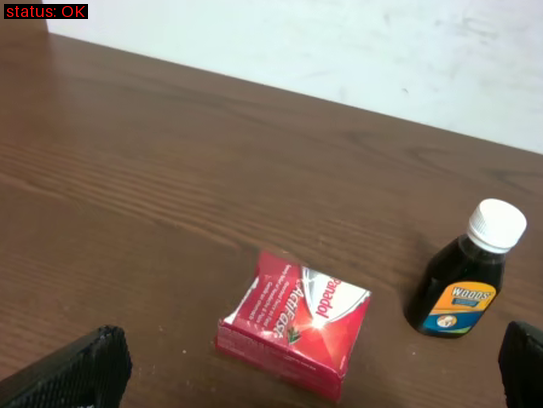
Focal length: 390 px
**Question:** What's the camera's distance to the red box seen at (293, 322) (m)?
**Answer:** 0.245

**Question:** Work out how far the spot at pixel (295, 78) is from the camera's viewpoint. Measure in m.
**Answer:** 0.607

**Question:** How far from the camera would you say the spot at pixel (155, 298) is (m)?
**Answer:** 0.293

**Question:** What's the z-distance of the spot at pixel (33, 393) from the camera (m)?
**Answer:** 0.068

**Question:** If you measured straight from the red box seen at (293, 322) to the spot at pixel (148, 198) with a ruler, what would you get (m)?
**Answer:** 0.202

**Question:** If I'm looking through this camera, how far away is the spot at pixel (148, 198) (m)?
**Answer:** 0.380

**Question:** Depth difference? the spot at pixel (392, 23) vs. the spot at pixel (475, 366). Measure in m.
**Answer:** 0.250

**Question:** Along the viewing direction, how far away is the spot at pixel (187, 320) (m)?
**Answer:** 0.281

